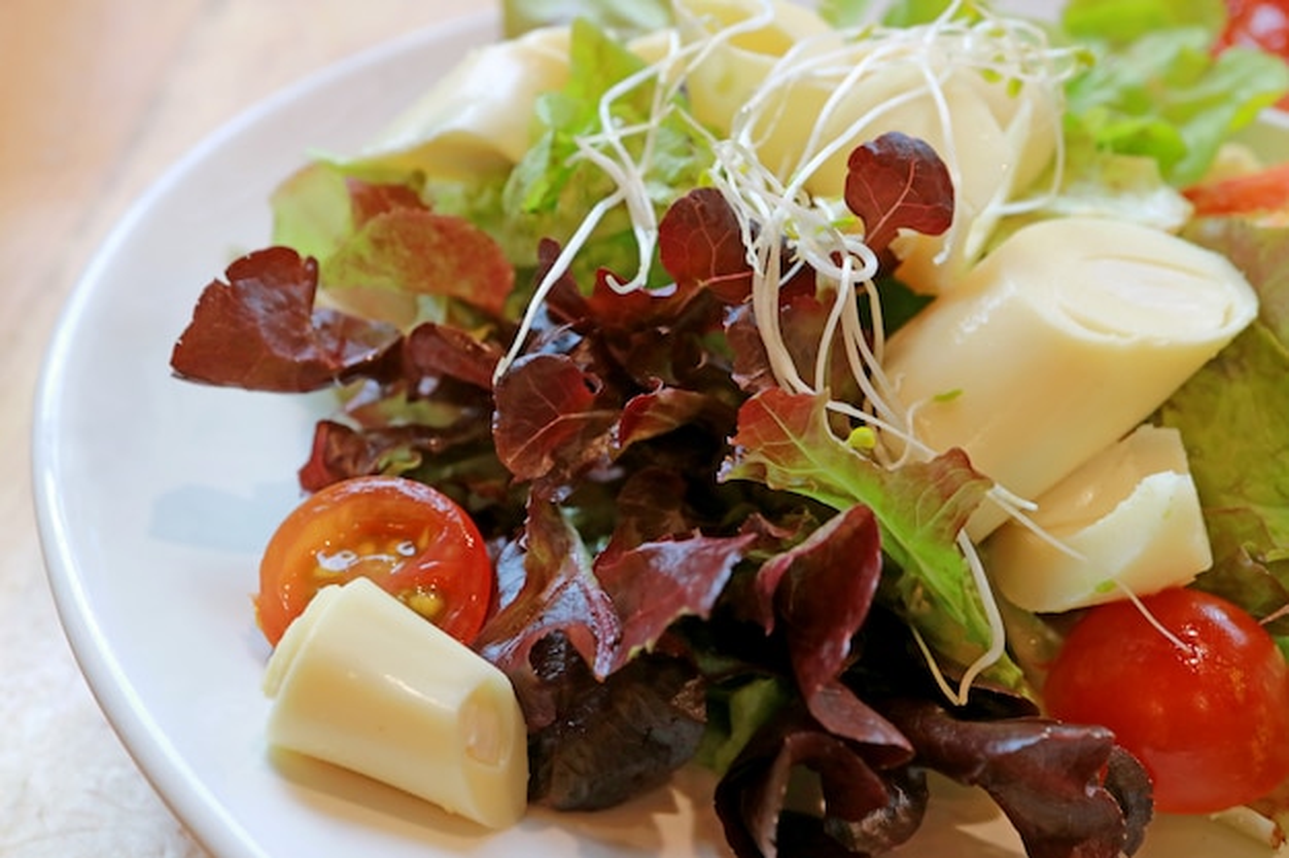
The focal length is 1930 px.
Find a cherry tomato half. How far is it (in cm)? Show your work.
Location: (377, 552)
Opposite edges: (264, 552), (486, 556)
Apparent span = sqrt((486 - 264)^2 + (556 - 552)^2) = 222 px
True span ≈ 2.6 cm
Distance from the camera = focal length * true span / apparent span = 1930 * 2.6 / 222 = 22.6 cm
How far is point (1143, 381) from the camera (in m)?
0.237
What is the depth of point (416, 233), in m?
0.255
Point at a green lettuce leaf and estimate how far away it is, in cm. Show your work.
Location: (896, 507)
Opposite edges: (756, 396), (1020, 677)
Apparent span = sqrt((1020 - 756)^2 + (677 - 396)^2) = 386 px
True span ≈ 4.3 cm
Distance from the camera = focal length * true span / apparent span = 1930 * 4.3 / 386 = 21.5 cm
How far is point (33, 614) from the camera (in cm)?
26.6
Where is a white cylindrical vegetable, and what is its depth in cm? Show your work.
Location: (1061, 346)
Opposite edges: (896, 441), (1230, 264)
Apparent span = sqrt((1230 - 896)^2 + (441 - 264)^2) = 378 px
True span ≈ 4.6 cm
Distance from the camera = focal length * true span / apparent span = 1930 * 4.6 / 378 = 23.5 cm
